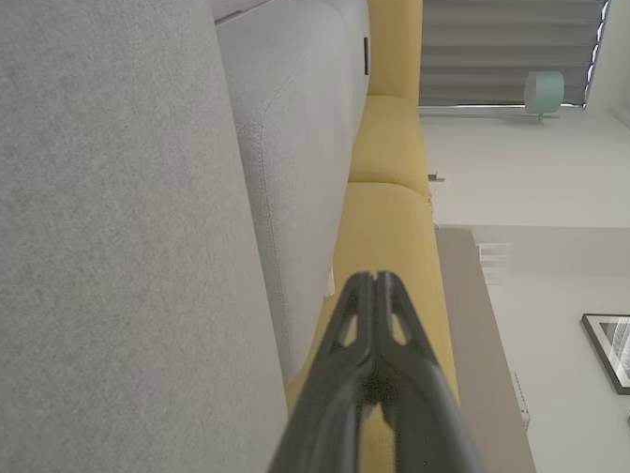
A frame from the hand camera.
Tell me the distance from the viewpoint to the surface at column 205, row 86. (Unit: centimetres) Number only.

33

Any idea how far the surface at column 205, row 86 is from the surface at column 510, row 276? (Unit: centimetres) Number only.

210

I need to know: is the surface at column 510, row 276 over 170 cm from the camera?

Yes.

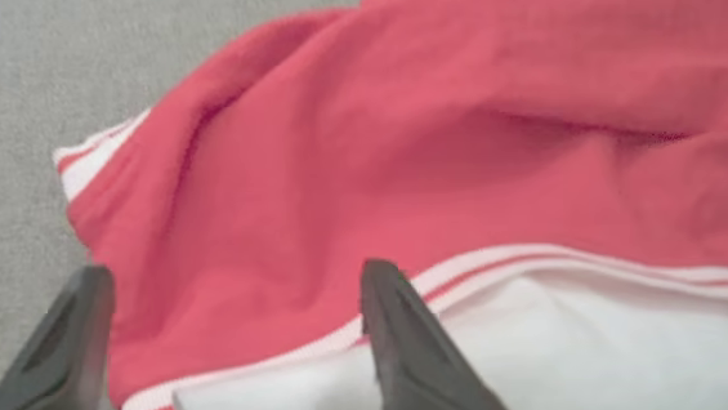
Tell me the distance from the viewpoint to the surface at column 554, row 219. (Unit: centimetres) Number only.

17

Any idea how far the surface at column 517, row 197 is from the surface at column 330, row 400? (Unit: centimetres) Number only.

9

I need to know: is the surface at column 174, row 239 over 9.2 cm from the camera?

Yes.

